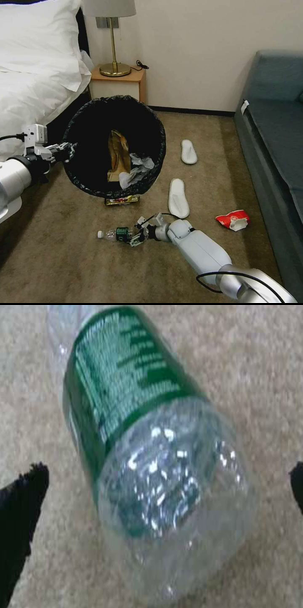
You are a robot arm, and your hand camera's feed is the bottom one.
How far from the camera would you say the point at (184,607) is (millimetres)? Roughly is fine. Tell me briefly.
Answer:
Depth: 138 millimeters.
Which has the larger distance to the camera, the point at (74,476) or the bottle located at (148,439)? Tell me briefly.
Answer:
The point at (74,476) is further away.
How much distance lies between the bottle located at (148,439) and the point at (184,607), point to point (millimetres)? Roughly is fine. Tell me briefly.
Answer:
It comes to 70 millimeters.
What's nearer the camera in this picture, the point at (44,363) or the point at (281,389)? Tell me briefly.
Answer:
Going with the point at (281,389).
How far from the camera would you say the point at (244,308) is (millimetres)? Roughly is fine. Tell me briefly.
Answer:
It's about 200 millimeters away.
